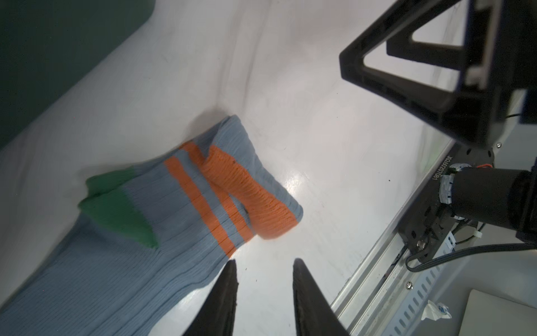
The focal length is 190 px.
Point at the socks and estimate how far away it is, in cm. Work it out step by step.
Location: (163, 221)
Opposite edges: (86, 182), (176, 304)
Size in pixels = √((176 - 86)² + (304 - 182)²) = 152 px
Actual size ≈ 10.9 cm
Distance from the camera = focal length × actual size / size in pixels = 190 × 10.9 / 152 = 13.6 cm
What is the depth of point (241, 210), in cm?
16.3
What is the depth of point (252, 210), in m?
0.148
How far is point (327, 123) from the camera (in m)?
0.192
